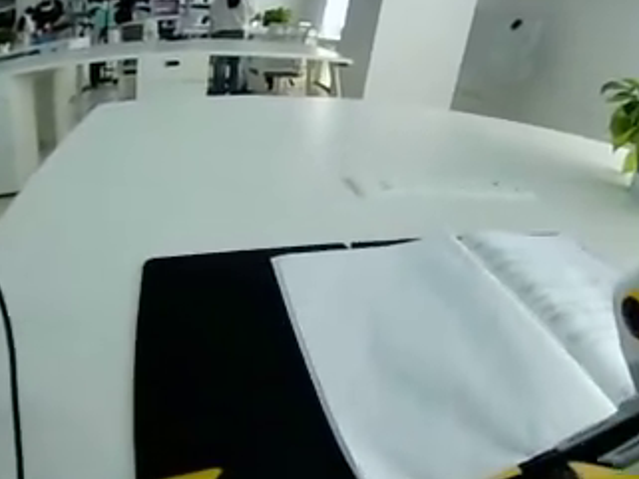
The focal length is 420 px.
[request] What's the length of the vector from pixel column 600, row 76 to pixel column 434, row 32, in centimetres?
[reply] 120.3
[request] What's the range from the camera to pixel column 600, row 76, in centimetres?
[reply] 226.3
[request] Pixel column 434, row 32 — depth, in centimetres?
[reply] 266.1
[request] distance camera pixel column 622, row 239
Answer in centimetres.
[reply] 50.5
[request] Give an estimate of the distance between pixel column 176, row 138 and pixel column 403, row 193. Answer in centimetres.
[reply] 38.1
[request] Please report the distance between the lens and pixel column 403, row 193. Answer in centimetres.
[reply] 52.0
